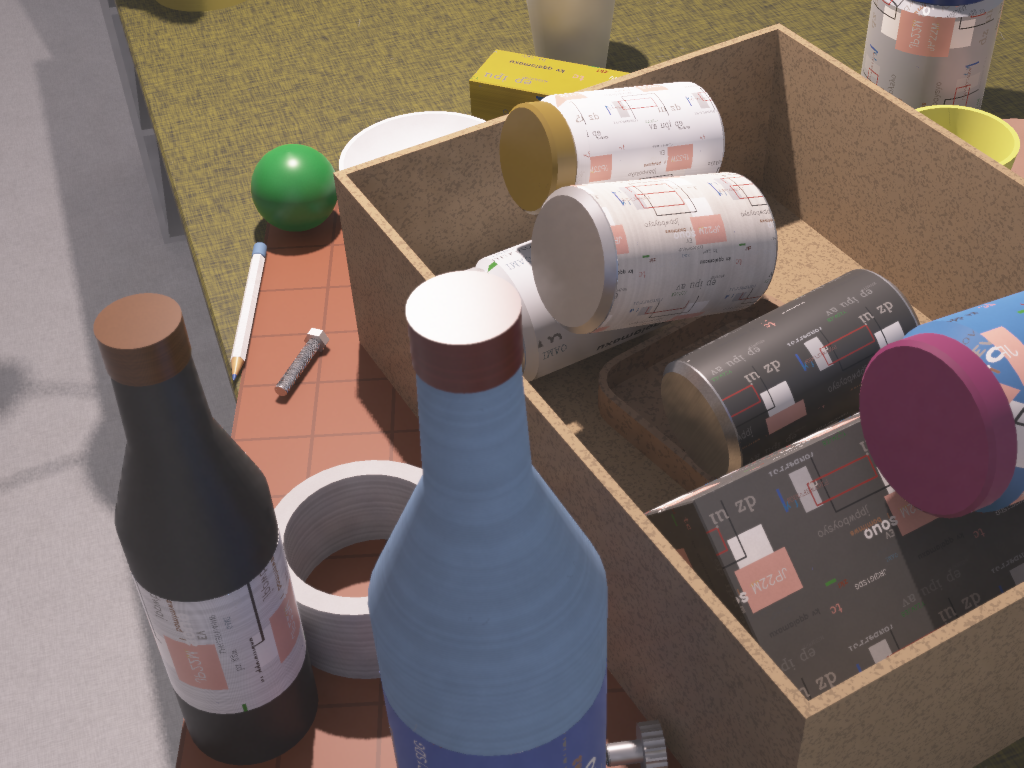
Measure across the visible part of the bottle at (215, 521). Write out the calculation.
True span ≈ 5.8 cm
Opposite edges: (125, 554), (271, 502)
Span in pixels = sqrt((271 - 125)^2 + (554 - 502)^2) = 155 px
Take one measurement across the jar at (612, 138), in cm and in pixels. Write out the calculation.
True span ≈ 12.1 cm
Opposite edges: (501, 164), (719, 114)
Span in pixels = sqrt((719 - 501)^2 + (164 - 114)^2) = 224 px
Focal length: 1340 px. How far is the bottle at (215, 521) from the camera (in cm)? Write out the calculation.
Depth = focal length * true span / span in pixels = 1340 * 5.8 / 155 = 50.1 cm
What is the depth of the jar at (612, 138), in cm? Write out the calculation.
Depth = focal length * true span / span in pixels = 1340 * 12.1 / 224 = 72.4 cm
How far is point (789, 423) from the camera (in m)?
0.65
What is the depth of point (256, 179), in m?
0.86
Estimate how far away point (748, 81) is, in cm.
83.5
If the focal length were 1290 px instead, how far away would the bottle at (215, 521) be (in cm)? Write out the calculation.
Depth = focal length * true span / span in pixels = 1290 * 5.8 / 155 = 48.3 cm
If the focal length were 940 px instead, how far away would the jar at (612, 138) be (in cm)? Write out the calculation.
Depth = focal length * true span / span in pixels = 940 * 12.1 / 224 = 50.8 cm
